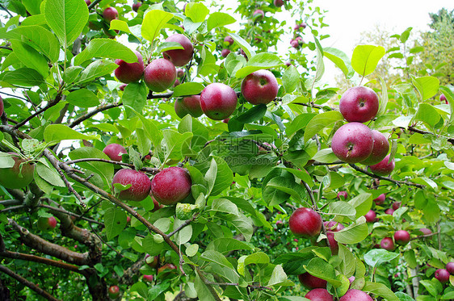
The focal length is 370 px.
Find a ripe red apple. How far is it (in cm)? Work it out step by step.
Location: (352, 142)
Edge pixels: (334, 154), (371, 131)
Apparent size = sqrt((371 - 334)**2 + (154 - 131)**2) = 44 px
Real size ~ 7.1 cm
Distance from the camera = focal length * real size / apparent size = 370 * 7.1 / 44 = 59.7 cm
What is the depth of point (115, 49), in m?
0.658
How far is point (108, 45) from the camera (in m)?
0.652
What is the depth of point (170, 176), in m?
0.651
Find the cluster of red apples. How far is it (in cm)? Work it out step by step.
Location: (360, 134)
Edge pixels: (351, 88), (374, 173)
Apparent size = sqrt((374 - 351)**2 + (173 - 88)**2) = 88 px
Real size ~ 15.1 cm
Distance from the camera = focal length * real size / apparent size = 370 * 15.1 / 88 = 63.5 cm
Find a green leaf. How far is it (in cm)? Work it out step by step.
Location: (106, 52)
Edge pixels: (74, 57), (133, 52)
Apparent size = sqrt((133 - 74)**2 + (57 - 52)**2) = 59 px
Real size ~ 10.4 cm
Distance from the camera = focal length * real size / apparent size = 370 * 10.4 / 59 = 65.2 cm
